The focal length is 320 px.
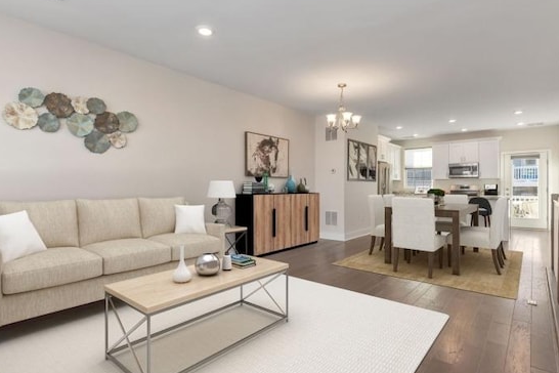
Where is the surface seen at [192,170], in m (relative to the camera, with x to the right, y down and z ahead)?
(-1.20, -0.22, 4.49)

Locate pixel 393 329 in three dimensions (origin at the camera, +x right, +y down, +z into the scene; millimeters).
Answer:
(875, 1093, 2489)

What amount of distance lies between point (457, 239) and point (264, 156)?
3130 millimetres

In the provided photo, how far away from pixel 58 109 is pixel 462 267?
5061mm

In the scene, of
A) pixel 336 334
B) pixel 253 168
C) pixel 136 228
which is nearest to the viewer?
pixel 336 334

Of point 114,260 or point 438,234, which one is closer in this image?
point 114,260

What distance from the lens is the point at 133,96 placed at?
386 centimetres

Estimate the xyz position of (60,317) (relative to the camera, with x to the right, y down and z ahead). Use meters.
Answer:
(-1.84, 1.10, 2.78)

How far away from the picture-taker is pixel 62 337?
2.40m

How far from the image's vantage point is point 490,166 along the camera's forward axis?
800cm

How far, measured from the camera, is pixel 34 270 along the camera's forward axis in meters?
2.38

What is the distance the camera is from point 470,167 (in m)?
8.28

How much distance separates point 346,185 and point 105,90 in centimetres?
449

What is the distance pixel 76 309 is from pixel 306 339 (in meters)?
2.11

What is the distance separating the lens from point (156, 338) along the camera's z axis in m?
2.33

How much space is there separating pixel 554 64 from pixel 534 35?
3.52 ft

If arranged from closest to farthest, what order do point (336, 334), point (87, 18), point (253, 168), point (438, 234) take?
point (336, 334)
point (87, 18)
point (438, 234)
point (253, 168)

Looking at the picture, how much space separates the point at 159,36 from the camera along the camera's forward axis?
10.7ft

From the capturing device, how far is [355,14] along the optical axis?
8.97 feet

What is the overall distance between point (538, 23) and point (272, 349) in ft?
11.5

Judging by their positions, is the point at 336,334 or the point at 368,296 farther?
the point at 368,296

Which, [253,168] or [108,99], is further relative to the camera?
[253,168]

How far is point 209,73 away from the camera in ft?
14.1
